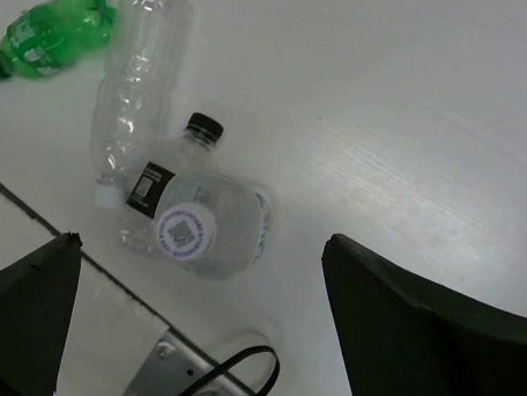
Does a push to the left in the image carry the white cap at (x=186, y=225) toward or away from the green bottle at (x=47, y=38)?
Toward

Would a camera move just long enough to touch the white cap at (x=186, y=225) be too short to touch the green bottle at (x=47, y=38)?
Yes

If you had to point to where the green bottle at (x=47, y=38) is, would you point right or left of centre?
Left

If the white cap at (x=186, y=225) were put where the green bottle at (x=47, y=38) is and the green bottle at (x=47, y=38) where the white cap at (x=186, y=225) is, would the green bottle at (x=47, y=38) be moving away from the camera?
No

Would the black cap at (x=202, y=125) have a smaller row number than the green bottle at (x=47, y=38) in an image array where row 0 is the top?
No

